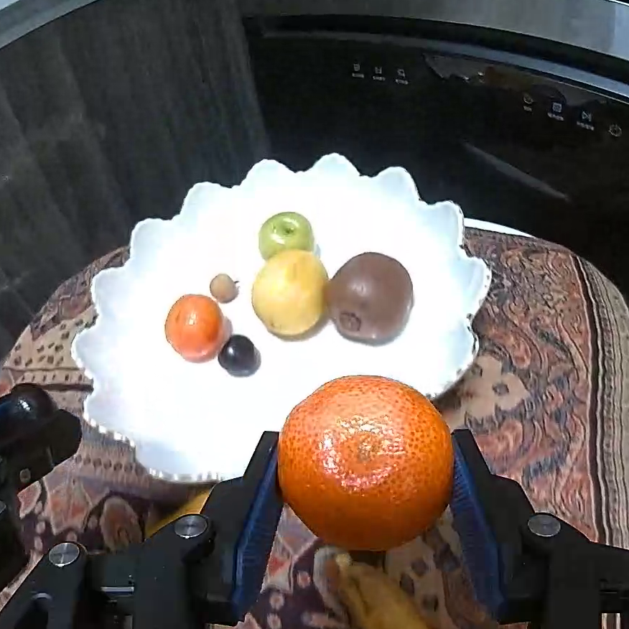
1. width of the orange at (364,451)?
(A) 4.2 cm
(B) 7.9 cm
(A)
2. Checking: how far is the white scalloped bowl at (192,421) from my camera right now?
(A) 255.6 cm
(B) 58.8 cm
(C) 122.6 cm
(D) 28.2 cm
(D)
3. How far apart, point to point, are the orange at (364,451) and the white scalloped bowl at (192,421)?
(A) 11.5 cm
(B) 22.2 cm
(B)
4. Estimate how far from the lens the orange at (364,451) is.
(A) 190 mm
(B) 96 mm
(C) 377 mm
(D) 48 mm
(B)
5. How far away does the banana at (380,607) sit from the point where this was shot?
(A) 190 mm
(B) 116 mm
(A)
